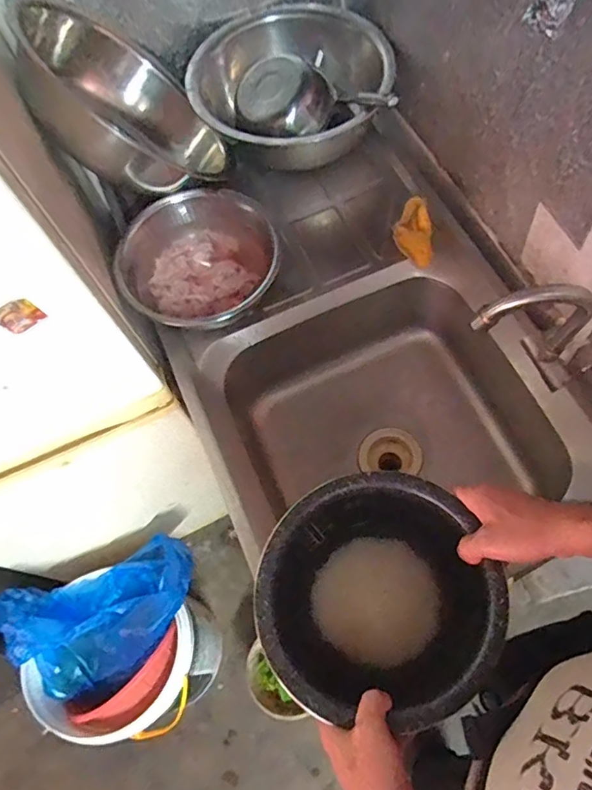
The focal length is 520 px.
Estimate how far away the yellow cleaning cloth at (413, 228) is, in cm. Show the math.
Endpoints: (418, 196), (417, 268)
Actual size ≈ 11.4 cm
Size in pixels = √((418 - 417)² + (268 - 196)²) = 72 px
Distance = focal length · actual size / size in pixels = 520 · 11.4 / 72 = 82.3 cm
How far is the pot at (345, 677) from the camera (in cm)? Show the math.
Endpoints: (399, 472), (399, 735)
Actual size ≈ 27.1 cm
Size in pixels = 735 - 472 = 263 px
Distance = focal length · actual size / size in pixels = 520 · 27.1 / 263 = 53.6 cm
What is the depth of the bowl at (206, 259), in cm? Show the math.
Endpoints: (113, 260), (279, 260)
Actual size ≈ 24.8 cm
Size in pixels = 279 - 113 = 166 px
Distance = focal length · actual size / size in pixels = 520 · 24.8 / 166 = 77.7 cm
